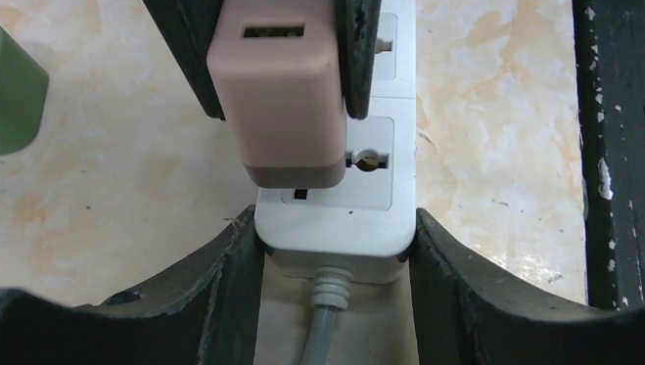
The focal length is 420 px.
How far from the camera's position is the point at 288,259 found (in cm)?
13.2

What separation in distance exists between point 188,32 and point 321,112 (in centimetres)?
3.0

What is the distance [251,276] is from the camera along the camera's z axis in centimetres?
11.0

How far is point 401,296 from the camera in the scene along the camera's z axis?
14.8 cm

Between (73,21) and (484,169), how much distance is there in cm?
20.6

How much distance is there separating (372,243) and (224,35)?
0.229ft

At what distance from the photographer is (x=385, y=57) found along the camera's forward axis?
0.150 meters

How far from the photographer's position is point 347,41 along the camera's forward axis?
8.2 cm

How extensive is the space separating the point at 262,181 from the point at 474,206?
0.090 metres

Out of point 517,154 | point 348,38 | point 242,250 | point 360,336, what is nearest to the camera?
point 348,38

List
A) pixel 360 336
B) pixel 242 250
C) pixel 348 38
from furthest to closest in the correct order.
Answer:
pixel 360 336 > pixel 242 250 > pixel 348 38

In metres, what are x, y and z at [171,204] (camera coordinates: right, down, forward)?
(-0.058, 0.008, 0.165)

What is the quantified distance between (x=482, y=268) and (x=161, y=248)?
11.5 centimetres

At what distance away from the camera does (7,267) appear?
0.509 ft

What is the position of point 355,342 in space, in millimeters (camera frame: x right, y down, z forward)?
(11, 53, 142)

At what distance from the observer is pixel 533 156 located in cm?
17.1

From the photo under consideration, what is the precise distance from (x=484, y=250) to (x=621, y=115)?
0.298ft

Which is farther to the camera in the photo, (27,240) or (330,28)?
(27,240)

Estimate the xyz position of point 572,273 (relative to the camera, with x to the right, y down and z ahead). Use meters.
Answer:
(0.090, 0.033, 0.150)

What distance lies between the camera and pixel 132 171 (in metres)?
0.171

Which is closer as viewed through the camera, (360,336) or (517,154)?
(360,336)

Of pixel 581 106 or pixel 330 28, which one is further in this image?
pixel 581 106

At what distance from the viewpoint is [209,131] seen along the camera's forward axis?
17.9cm
